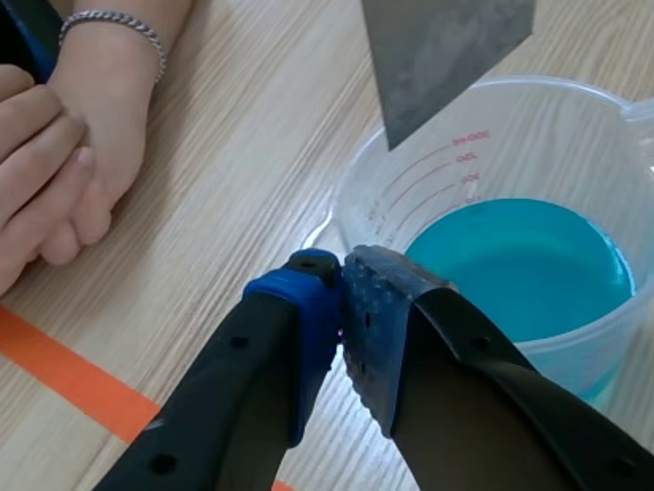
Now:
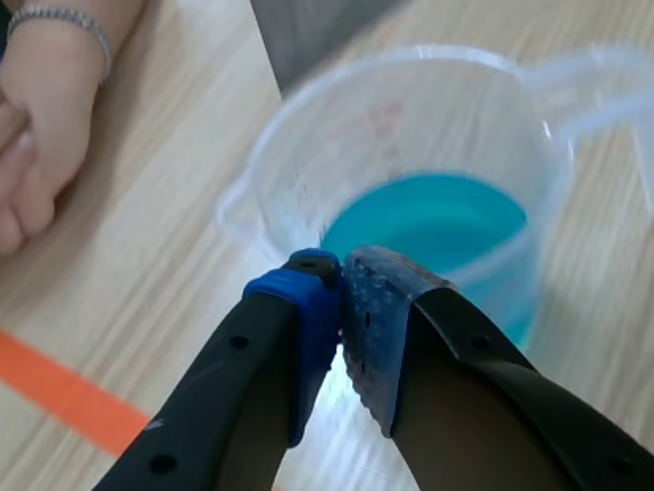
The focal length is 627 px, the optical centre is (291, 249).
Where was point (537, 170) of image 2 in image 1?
[638, 209]
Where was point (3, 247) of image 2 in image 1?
[61, 258]
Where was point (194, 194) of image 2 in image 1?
[253, 207]
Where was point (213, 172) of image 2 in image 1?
[272, 183]
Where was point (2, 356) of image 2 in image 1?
[63, 371]
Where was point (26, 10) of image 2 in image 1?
[77, 14]
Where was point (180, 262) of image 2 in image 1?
[241, 279]
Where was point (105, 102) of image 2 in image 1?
[157, 105]
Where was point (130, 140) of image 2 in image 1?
[185, 147]
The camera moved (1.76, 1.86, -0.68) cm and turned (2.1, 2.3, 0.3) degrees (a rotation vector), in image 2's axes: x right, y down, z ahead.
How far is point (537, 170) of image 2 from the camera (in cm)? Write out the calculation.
Same point in image 1: (638, 209)
Lens distortion: small
Corrected for the turn = (638, 209) rotated by (-2.1, -2.3, -0.3) degrees = (605, 231)
Shift in x = 605 − 537 = 68 px
Pixels from centre = 605 − 291 = 314 px
Depth = (focal length × move right − pixels from centre × move ahead) / shift = (627 × 1.76 − 314 × (-0.68)) / 68 = (1103.52 − (-213.52)) / 68 = 1317.04 / 68 = 19.4 cm
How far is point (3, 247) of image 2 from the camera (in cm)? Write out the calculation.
Same point in image 1: (61, 258)
Lens distortion: small
Corrected for the turn = (61, 258) rotated by (-2.1, -2.3, -0.3) degrees = (32, 283)
Shift in y = 283 − 247 = 36 px
Pixels from centre = 283 − 249 = 34 px
Depth = (focal length × move down − pixels from centre × move ahead) / shift = (627 × 1.86 − 34 × (-0.68)) / 36 = (1166.22 − (-23.12)) / 36 = 1189.34 / 36 = 33.0 cm
